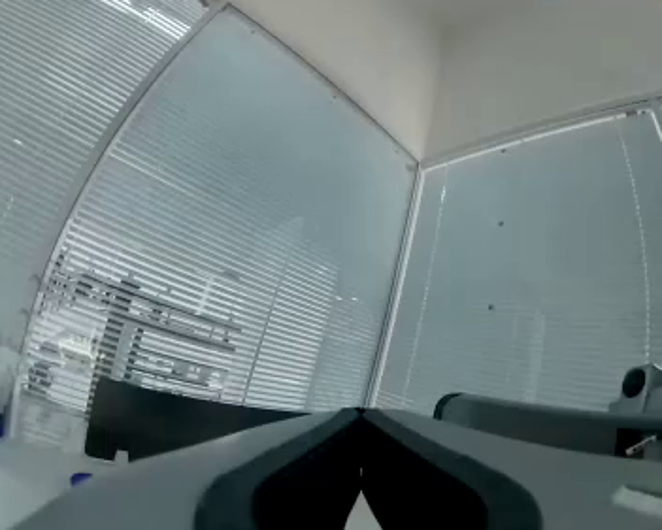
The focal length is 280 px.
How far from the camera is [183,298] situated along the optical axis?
0.799 m

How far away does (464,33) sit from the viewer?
163.1 centimetres

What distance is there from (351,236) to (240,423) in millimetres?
812

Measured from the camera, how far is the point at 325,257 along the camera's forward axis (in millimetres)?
1099

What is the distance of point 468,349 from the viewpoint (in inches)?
37.31

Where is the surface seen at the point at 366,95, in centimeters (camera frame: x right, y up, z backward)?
(16.1, 82.9, -126.5)

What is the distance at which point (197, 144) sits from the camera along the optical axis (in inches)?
32.69

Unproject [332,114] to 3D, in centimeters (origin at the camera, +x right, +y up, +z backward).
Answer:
(-0.1, 65.0, -114.9)

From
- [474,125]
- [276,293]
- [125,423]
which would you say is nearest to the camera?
[125,423]

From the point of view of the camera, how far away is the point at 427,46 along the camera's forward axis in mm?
1635

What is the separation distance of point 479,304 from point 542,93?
1.081 metres

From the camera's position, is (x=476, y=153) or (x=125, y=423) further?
(x=476, y=153)

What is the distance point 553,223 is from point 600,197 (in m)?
0.197

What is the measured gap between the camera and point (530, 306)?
82.3cm

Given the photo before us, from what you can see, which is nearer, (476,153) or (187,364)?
(187,364)

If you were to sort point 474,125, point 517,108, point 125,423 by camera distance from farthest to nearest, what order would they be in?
point 474,125 → point 517,108 → point 125,423

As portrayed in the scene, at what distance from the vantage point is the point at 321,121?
3.651 feet

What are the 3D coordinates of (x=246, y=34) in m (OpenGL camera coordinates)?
(-0.342, 0.881, -0.916)

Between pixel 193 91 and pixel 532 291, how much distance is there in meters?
1.320

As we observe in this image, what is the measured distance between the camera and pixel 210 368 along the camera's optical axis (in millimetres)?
826

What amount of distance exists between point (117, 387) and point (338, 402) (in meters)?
0.796

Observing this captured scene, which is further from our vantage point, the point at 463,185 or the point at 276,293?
the point at 463,185

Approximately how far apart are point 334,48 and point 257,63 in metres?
0.438
